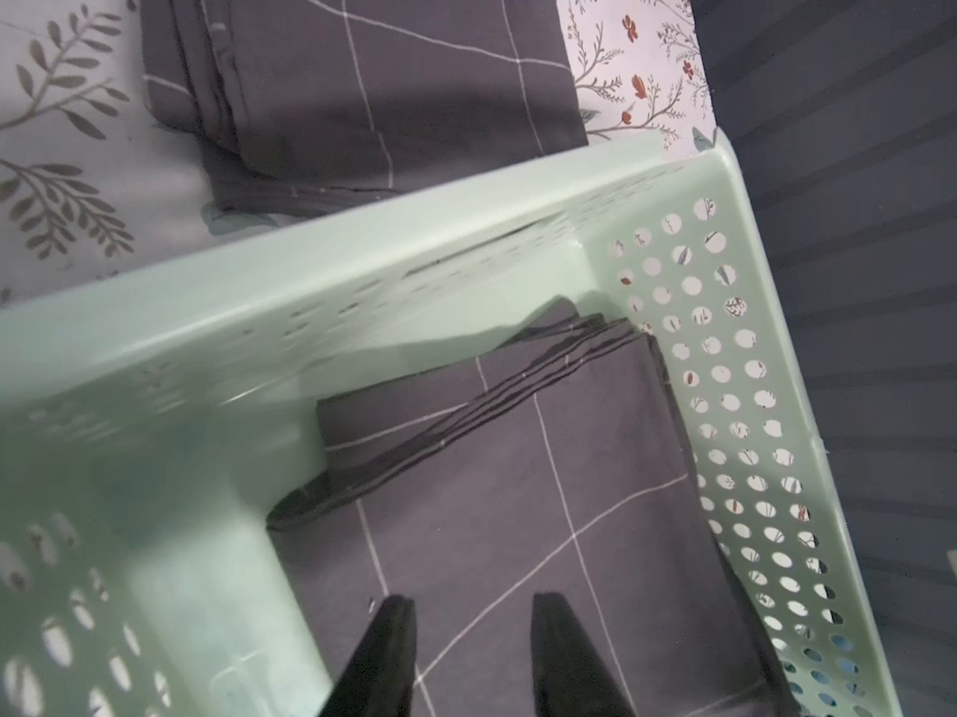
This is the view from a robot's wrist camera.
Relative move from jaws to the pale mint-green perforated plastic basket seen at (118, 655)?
3.0 in to the left, then 0.2 in down, then 0.2 in back
